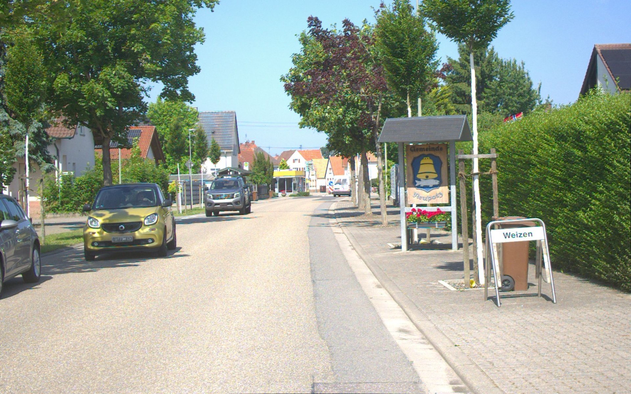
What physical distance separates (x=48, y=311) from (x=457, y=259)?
28.4ft

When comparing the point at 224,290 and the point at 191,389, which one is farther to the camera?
the point at 224,290

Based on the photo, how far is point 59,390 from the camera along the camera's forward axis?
8260 millimetres

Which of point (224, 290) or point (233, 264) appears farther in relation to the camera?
point (233, 264)

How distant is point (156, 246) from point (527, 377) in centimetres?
1495

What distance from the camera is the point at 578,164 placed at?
52.6ft

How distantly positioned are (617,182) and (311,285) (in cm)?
470

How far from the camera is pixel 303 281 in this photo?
16.9m

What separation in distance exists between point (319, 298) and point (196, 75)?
2843 centimetres

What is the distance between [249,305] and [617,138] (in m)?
4.94

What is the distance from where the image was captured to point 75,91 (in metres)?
38.5

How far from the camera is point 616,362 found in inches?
351

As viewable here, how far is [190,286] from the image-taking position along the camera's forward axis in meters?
16.3

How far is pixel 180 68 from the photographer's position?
42213 mm

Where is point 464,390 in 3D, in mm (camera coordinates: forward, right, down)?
(8320, 1114, 1450)

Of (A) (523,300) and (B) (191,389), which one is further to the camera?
(A) (523,300)

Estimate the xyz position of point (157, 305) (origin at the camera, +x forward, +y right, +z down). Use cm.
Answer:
(1388, -192, 137)

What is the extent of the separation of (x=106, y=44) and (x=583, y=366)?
31350mm

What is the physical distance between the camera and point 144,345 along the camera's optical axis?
1048 cm

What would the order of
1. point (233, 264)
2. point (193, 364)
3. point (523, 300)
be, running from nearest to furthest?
point (193, 364) < point (523, 300) < point (233, 264)

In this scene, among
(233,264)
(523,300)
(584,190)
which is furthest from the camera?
(233,264)

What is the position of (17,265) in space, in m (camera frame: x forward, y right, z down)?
(15.92, -4.19, 1.02)

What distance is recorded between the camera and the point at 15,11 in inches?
682
